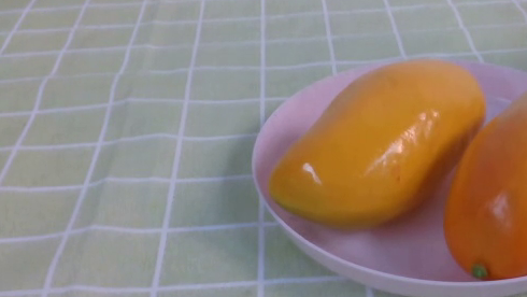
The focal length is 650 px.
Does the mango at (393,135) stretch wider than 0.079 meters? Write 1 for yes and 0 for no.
0
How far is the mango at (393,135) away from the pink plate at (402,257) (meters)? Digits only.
0.055
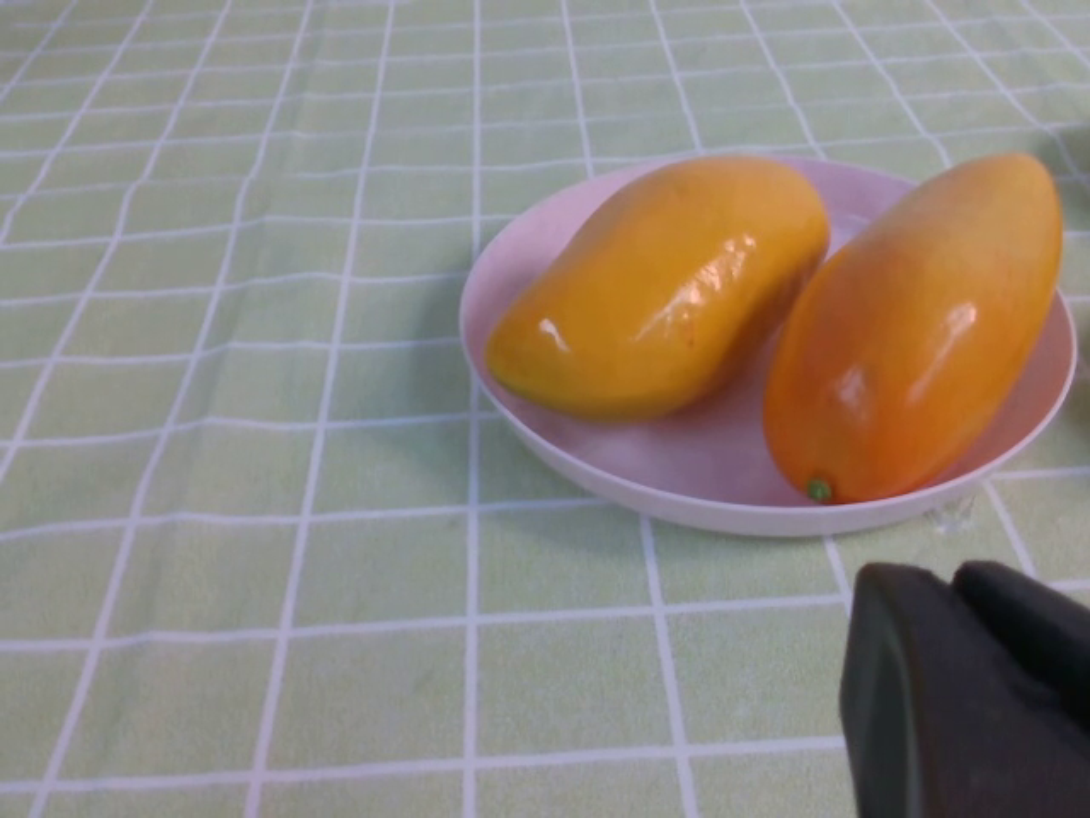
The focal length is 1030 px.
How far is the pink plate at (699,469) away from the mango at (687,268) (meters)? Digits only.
0.056
